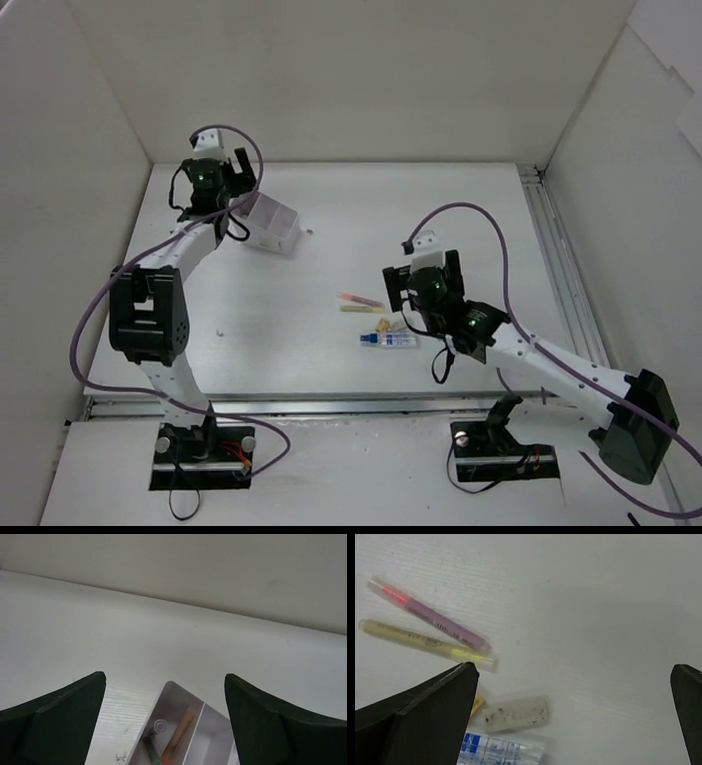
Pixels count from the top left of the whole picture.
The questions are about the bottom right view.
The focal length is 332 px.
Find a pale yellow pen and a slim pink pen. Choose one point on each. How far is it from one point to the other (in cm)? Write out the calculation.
Pale yellow pen: at (424, 644), depth ≈ 28.4 cm
Slim pink pen: at (432, 616), depth ≈ 29.0 cm
Gap across the image ≈ 2.4 cm
Depth gap = 29.0 − 28.4 = 0.6 cm
Distance = √(gap across the image² + depth gap²) = √(2.4² + 0.6²) = 2.5 cm
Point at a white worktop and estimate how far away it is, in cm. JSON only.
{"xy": [642, 534], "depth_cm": 34.9}
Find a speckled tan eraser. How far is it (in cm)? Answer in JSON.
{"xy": [516, 714], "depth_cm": 27.9}
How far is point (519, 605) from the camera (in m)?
0.310
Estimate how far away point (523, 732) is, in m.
0.284
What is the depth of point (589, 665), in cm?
30.7
